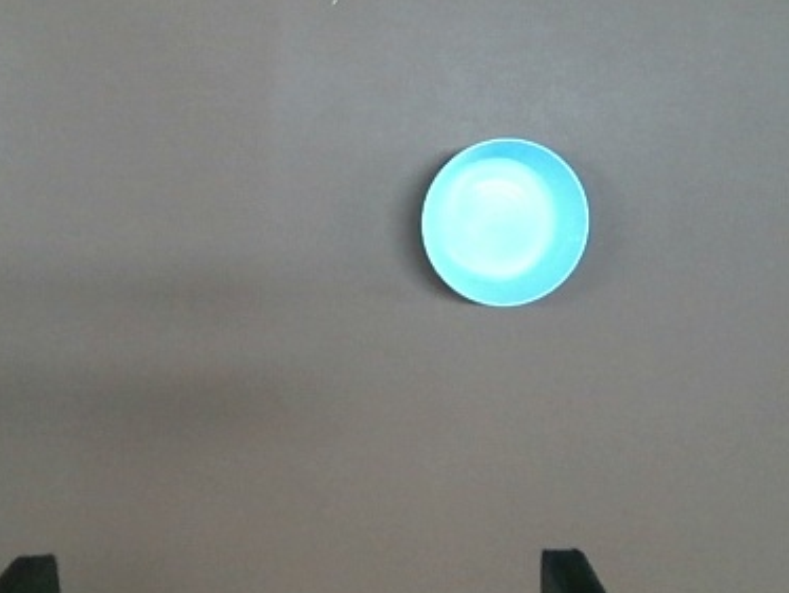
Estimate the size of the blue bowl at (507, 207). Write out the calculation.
True size: about 12.4 cm
Edges: (505, 138), (505, 304)
Apparent size = 304 - 138 = 166 px
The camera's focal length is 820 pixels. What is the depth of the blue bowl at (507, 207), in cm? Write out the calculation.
Depth = focal length * true size / apparent size = 820 * 12.4 / 166 = 61.3 cm
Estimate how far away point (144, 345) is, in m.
0.636
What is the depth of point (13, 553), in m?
0.654
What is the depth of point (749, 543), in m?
0.660
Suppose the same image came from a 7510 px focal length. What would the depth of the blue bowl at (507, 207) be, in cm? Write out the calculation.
Depth = focal length * true size / apparent size = 7510 * 12.4 / 166 = 561.0 cm
